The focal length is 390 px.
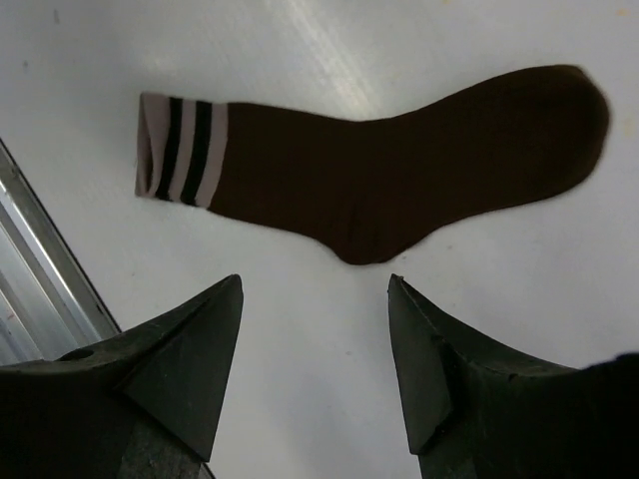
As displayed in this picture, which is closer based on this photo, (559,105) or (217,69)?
(559,105)

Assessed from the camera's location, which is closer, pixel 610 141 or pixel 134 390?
pixel 134 390

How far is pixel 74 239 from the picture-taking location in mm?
284

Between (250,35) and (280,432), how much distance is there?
281 millimetres

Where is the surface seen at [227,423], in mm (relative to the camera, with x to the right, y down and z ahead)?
(-74, 138, 289)

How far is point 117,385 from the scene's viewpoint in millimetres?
64

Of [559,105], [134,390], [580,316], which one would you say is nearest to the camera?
[134,390]

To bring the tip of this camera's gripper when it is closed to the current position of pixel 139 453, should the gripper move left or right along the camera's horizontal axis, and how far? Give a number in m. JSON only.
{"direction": "left", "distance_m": 0.030}

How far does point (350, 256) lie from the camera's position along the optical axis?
0.874ft

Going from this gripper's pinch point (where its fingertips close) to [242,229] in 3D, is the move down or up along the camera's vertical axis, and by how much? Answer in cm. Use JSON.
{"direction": "up", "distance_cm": 2.4}

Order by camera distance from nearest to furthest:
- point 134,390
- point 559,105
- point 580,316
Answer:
point 134,390 < point 559,105 < point 580,316

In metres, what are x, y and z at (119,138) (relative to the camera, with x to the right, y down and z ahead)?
(-0.147, -0.070, 0.275)

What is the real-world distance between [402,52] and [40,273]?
302 mm

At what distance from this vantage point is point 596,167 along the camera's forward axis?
0.803 feet

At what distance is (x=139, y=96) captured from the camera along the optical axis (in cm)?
27.2

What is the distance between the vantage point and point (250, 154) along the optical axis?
264 mm

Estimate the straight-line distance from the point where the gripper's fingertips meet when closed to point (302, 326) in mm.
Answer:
137

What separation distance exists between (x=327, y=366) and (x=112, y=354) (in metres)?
0.218

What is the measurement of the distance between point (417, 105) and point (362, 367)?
184mm

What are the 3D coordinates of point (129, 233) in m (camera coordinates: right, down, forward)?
(-0.143, -0.003, 0.281)

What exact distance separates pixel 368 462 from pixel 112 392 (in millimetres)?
269

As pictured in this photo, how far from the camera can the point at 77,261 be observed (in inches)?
11.30

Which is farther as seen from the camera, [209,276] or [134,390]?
[209,276]

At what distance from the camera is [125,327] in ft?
0.943

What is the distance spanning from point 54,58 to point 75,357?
0.286 metres

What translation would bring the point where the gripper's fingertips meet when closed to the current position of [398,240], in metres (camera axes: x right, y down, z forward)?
(0.053, -0.016, 0.114)

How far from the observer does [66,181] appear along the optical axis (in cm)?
28.1
